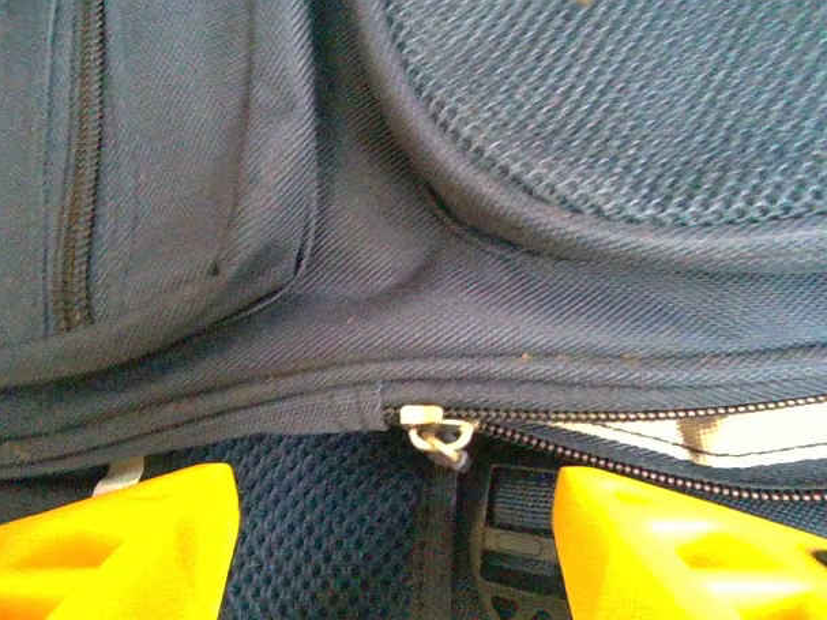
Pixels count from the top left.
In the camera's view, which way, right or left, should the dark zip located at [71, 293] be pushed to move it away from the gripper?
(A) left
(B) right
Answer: (A)
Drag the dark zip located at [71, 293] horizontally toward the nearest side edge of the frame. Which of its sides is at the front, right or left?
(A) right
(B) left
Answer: (B)
